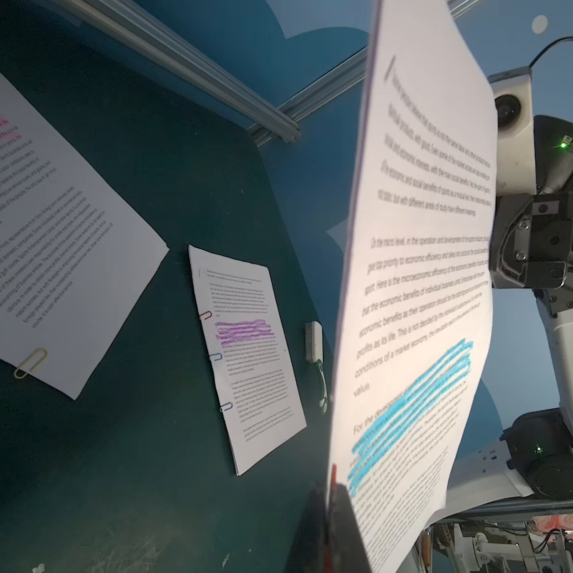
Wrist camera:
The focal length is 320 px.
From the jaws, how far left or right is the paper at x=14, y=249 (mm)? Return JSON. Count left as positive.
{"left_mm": 255}

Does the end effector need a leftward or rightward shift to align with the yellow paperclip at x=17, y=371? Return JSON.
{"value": "left"}

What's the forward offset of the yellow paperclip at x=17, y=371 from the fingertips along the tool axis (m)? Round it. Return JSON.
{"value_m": 0.14}

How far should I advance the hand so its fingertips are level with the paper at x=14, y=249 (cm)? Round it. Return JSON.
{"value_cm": 19}

